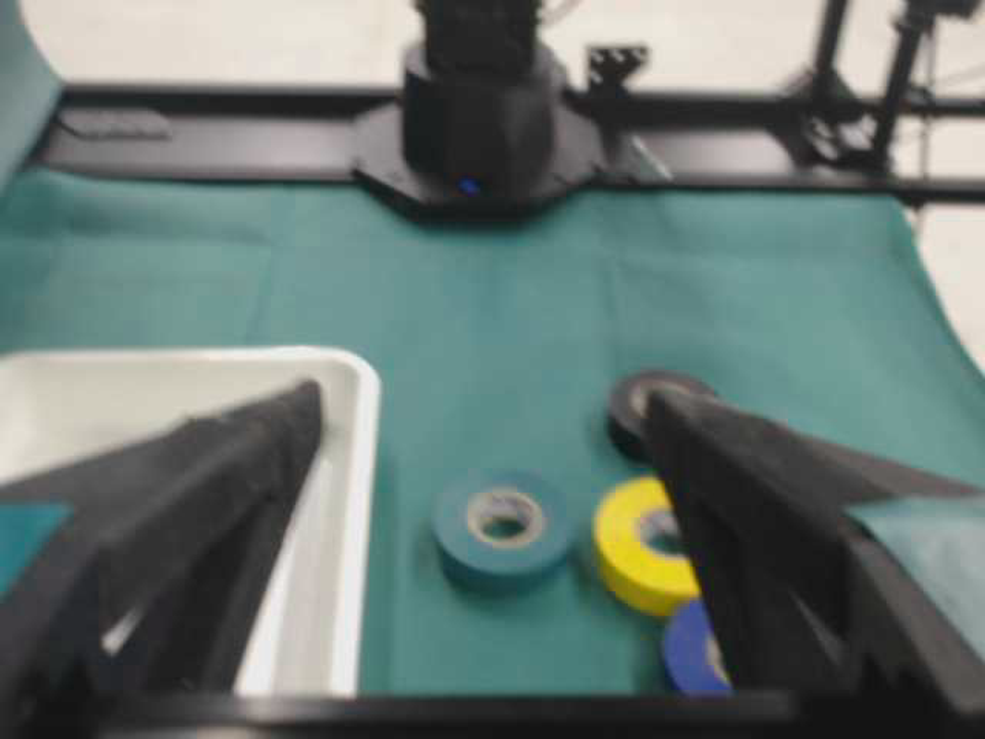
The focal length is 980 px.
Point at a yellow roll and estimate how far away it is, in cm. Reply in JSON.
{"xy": [651, 581], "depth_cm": 46.5}
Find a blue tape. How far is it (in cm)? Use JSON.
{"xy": [517, 558], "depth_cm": 47.5}
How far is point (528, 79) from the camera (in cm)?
74.3
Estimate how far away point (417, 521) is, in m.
0.52
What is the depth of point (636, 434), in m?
0.55
